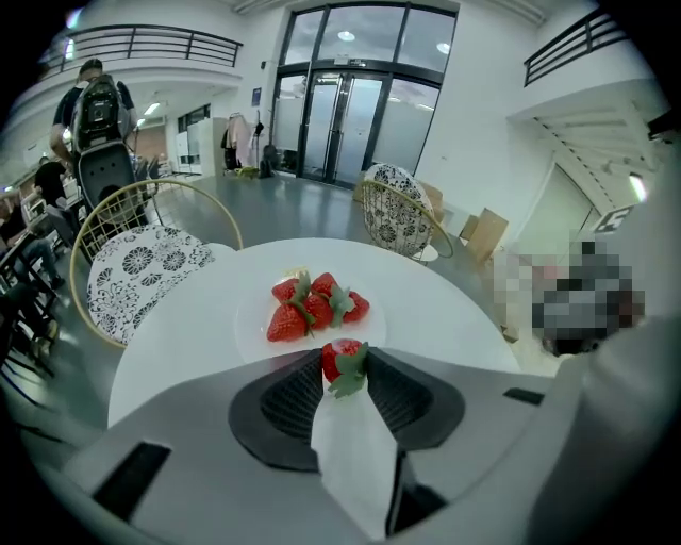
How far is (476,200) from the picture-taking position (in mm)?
2295

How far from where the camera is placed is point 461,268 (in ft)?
6.109

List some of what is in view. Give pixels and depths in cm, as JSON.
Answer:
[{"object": "plate", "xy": [249, 326], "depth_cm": 13.6}, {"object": "red strawberry", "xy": [343, 359], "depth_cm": 10.4}]

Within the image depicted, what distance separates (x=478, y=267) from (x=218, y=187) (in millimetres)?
4854

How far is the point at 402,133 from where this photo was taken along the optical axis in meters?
2.382

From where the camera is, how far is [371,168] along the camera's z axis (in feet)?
1.838

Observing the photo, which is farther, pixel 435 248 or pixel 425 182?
pixel 425 182

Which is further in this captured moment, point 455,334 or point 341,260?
point 341,260

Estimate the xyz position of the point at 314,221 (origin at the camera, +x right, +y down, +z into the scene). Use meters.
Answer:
(-0.394, -0.655, 2.080)

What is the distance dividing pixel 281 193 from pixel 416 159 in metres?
2.636

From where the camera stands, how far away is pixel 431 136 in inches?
79.57

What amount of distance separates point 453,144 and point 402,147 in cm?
95.2

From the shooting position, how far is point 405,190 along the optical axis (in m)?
0.476

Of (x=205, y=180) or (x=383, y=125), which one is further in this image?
(x=205, y=180)

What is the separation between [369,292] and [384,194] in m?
0.486

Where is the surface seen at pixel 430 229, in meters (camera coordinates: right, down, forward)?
(0.297, -0.142, 0.505)

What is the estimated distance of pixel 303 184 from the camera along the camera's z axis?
3.166 m

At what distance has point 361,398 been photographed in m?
0.113
